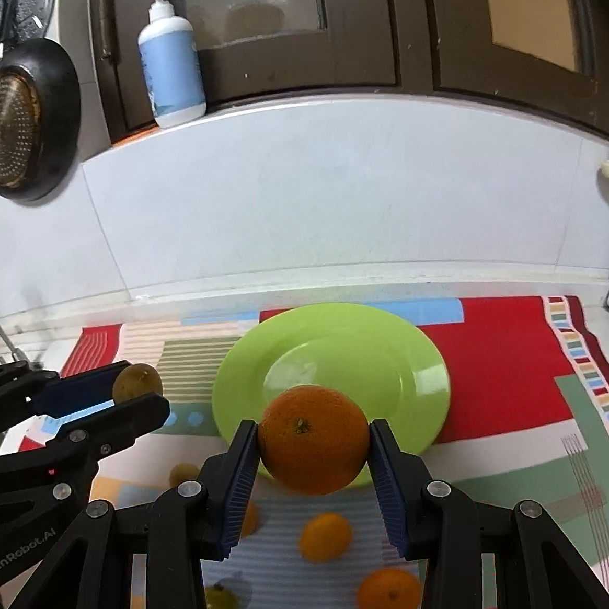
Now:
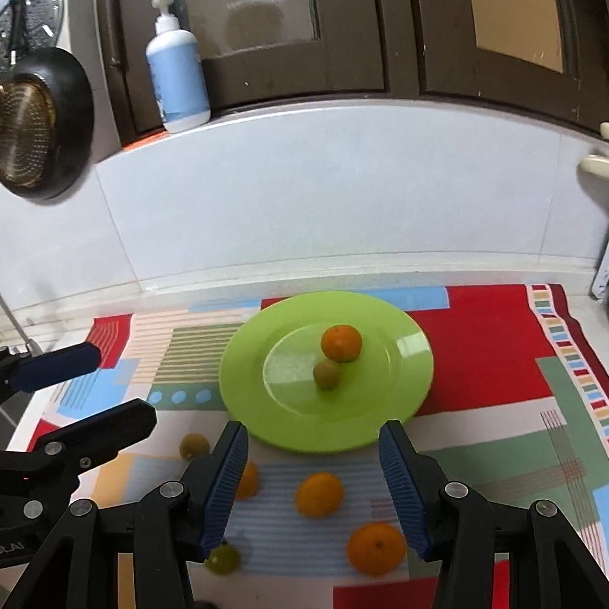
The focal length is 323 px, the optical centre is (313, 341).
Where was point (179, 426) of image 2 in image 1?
[169, 452]
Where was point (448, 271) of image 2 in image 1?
[461, 281]
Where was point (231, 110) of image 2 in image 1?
[229, 104]
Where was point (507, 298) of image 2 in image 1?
[524, 311]
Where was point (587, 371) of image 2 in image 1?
[606, 390]
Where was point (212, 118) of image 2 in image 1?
[208, 112]
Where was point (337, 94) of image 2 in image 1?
[345, 88]
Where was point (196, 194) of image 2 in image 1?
[190, 195]
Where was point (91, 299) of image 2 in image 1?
[79, 307]
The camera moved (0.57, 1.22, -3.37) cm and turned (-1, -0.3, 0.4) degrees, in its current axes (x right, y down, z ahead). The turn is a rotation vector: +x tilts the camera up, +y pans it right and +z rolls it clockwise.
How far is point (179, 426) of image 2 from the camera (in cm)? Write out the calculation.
Same point in image 1: (169, 452)
Lens distortion: too large to triangulate
Depth ≈ 30.2 cm
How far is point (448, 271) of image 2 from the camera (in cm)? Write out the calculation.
Same point in image 1: (461, 281)
Lens distortion: too large to triangulate
Depth ≈ 38.2 cm
